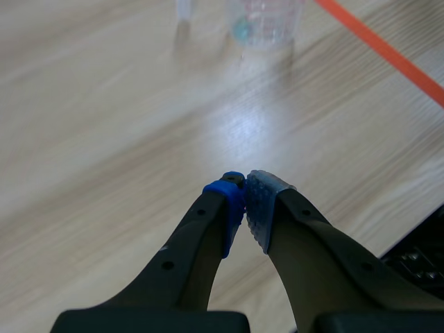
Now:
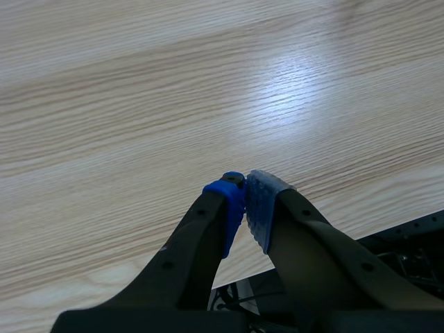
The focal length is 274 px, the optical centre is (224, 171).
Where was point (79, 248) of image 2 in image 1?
out of view
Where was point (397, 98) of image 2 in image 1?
[350, 133]
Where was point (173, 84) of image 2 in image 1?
[153, 176]
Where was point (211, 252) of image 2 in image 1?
on the gripper
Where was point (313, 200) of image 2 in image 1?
hidden
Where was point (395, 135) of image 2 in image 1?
[360, 166]
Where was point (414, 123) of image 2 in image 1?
[372, 151]
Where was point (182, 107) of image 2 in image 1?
[168, 195]
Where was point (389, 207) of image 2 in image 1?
[378, 232]
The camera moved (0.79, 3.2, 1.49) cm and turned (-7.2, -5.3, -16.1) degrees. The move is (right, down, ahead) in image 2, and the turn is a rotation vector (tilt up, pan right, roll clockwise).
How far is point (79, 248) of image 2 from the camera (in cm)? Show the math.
Match in image 1: out of view, so can't triangulate
Depth by eye ≈ 19.5 cm
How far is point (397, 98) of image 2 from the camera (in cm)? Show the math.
Match in image 1: (350, 133)
Lens distortion: small
With the camera's turn undone = (350, 133) rotated by (7.2, 5.3, 16.1) degrees = (396, 138)
Parallax in y = 138 − 98 = 40 px
Pixels from centre = 138 − 171 = -33 px
Depth = (focal length × move down − pixels from centre × move ahead) / parallax = (274 × 3.2 − (-33) × 1.49) / 40 = (876.8 − (-49.17)) / 40 = 925.97 / 40 = 23.1 cm
